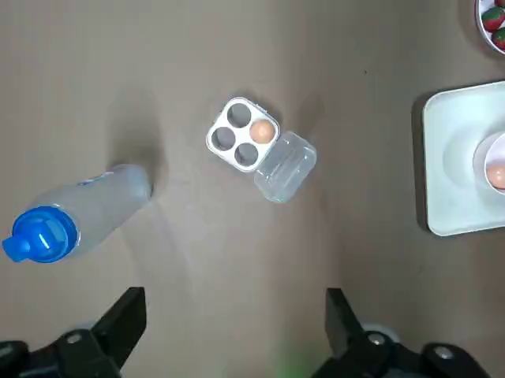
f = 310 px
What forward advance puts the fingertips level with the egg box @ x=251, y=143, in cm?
36.8 centimeters
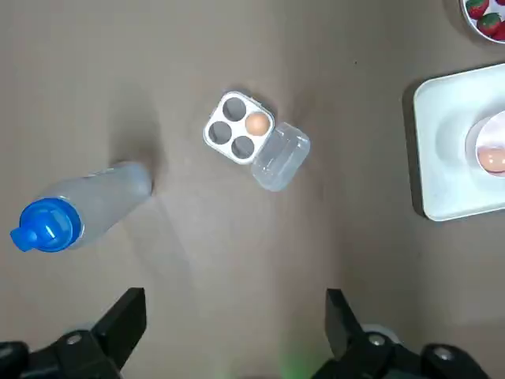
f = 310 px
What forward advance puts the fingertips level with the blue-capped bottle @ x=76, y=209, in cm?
19.7 centimeters
